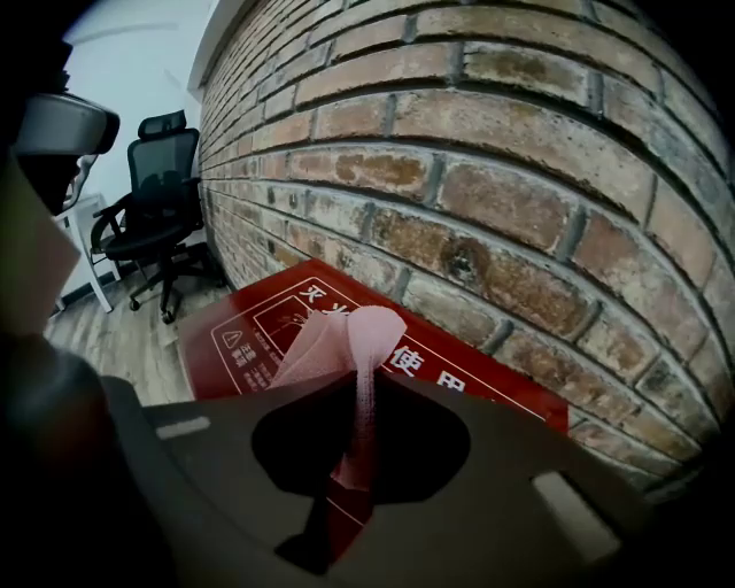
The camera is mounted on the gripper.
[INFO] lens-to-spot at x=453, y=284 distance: 0.157 meters
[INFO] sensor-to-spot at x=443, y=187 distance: 0.131 meters
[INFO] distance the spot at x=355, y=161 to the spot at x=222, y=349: 0.227 meters
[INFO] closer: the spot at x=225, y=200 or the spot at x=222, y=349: The spot at x=222, y=349
